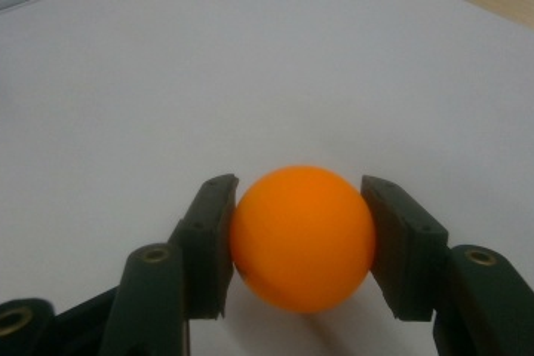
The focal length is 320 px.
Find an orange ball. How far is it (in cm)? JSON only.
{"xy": [301, 238], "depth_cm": 7.2}
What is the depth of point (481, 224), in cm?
13.9
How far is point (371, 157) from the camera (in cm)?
15.9
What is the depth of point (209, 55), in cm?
20.1
